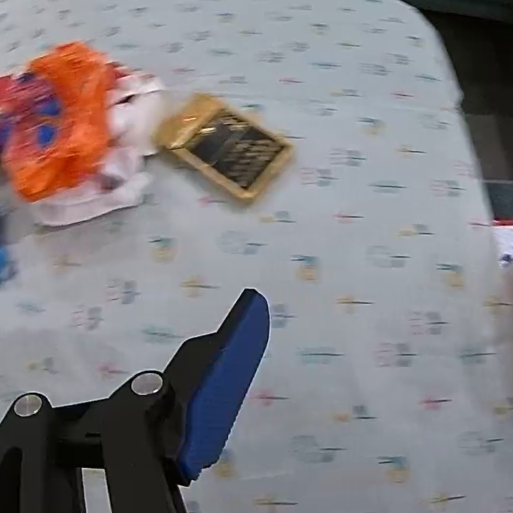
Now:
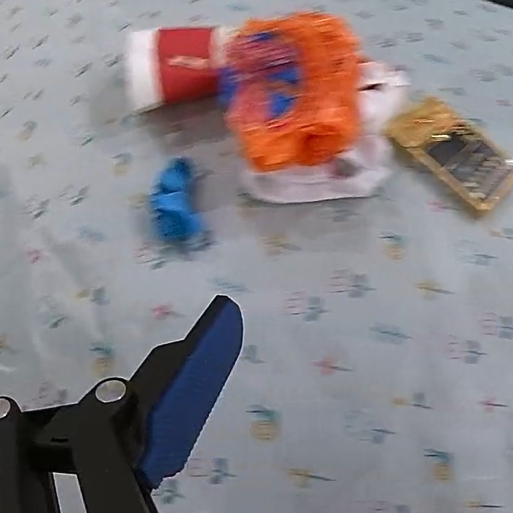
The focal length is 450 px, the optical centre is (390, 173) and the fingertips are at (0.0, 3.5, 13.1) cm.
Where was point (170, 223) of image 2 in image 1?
out of view
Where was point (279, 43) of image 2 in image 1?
[38, 80]
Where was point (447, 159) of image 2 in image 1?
[210, 153]
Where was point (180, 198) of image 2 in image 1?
out of view
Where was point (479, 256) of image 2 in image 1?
[247, 245]
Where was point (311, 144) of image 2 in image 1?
[69, 167]
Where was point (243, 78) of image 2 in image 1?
[15, 119]
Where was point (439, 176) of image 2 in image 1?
[203, 172]
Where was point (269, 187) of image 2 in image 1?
[52, 213]
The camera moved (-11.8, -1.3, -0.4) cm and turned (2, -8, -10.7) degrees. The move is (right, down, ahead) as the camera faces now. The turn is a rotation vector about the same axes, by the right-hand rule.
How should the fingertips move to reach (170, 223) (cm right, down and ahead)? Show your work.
Same point in image 1: out of view, so can't triangulate
Depth: about 23.5 cm
Right of the camera: about -12.6 cm
Down from the camera: about 2.8 cm
Offset = (right, down, depth) - fingertips = (-12.6, 2.8, 23.5) - (0.0, 3.5, 13.1) = (-12.6, -0.7, 10.4) cm
Between the fingers? no
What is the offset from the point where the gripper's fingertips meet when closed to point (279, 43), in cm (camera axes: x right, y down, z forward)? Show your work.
Same point in image 1: (38, 80)
Lens distortion: too large to triangulate
Depth: about 26.4 cm
Right of the camera: about -6.8 cm
Down from the camera: about -8.0 cm
Offset = (right, down, depth) - fingertips = (-6.8, -8.0, 26.4) - (0.0, 3.5, 13.1) = (-6.8, -11.5, 13.3) cm
Between the fingers? no
